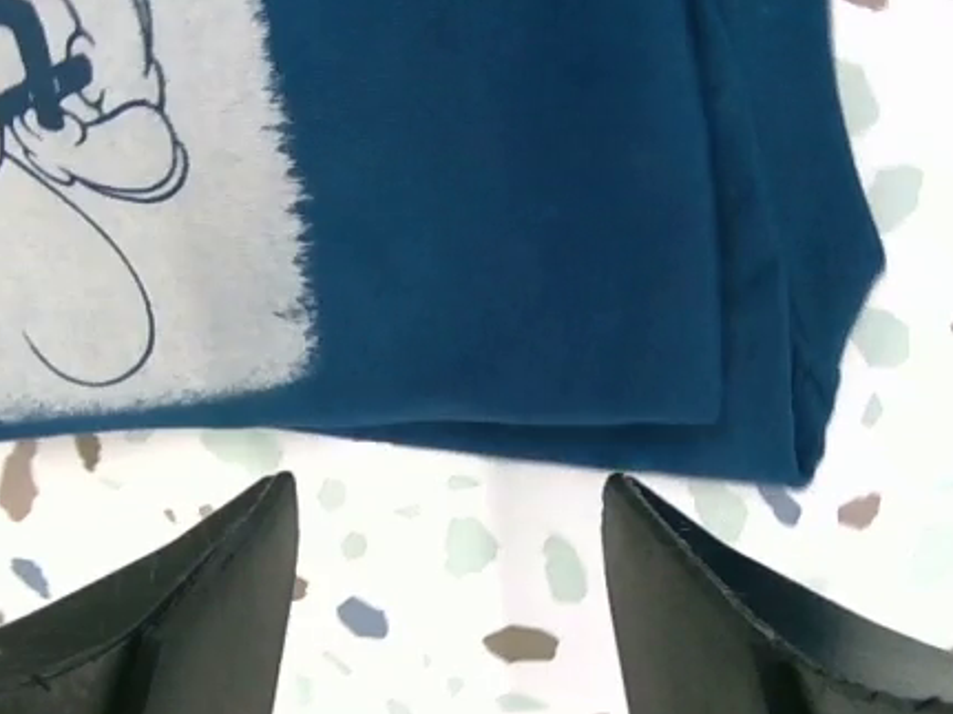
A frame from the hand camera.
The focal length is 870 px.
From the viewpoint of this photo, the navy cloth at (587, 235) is 174 millimetres away.
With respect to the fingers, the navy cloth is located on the right.
